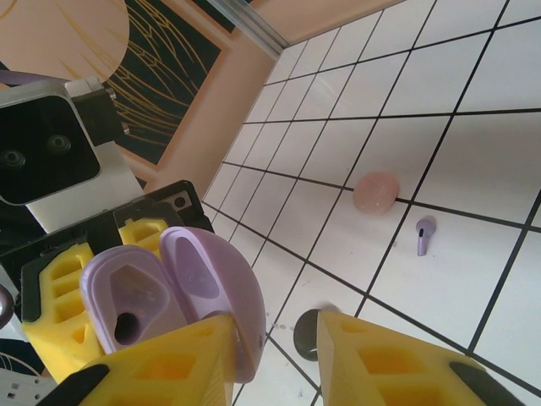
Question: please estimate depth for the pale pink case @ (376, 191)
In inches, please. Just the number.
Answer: 13.5

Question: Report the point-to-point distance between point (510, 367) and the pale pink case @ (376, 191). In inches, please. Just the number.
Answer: 7.2

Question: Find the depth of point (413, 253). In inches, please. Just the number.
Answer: 11.8

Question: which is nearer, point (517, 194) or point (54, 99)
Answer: point (54, 99)

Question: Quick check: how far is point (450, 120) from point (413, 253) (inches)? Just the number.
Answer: 5.6

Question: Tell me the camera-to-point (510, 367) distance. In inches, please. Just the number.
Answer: 8.4

